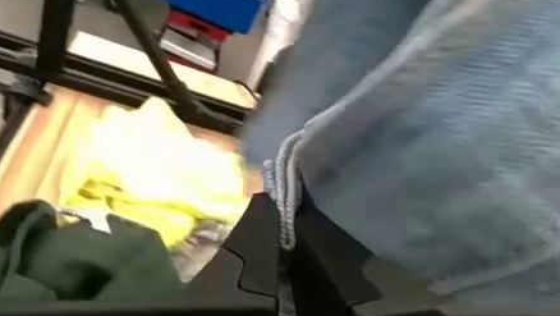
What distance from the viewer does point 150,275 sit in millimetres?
316

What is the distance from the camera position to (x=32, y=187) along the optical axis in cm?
45.8

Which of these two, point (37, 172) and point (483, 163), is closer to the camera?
point (483, 163)

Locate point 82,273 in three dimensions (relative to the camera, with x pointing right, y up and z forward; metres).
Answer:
(-0.149, -0.087, 0.300)

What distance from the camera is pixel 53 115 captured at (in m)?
0.56

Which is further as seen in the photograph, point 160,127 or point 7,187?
point 160,127

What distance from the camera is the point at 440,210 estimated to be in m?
0.09

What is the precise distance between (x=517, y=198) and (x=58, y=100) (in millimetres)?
629

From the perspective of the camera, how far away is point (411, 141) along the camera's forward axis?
0.09 meters

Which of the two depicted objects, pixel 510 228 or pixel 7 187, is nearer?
pixel 510 228

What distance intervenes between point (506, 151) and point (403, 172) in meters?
0.02

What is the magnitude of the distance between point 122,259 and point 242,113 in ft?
1.54

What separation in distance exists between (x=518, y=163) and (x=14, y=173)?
1.703 ft

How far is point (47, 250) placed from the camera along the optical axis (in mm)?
306

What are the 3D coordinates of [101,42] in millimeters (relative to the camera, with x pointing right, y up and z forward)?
(-340, 219, 749)

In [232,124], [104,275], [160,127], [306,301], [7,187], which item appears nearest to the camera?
[306,301]

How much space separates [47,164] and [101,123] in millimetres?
83

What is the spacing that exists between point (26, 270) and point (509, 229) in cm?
32.0

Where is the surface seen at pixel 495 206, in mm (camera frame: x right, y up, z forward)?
(44, -10, 89)

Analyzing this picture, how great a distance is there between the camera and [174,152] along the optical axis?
1.750 ft

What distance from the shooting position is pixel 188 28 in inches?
81.12

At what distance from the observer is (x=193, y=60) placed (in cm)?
201.0

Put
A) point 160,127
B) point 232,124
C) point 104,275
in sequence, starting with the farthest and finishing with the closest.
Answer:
1. point 232,124
2. point 160,127
3. point 104,275
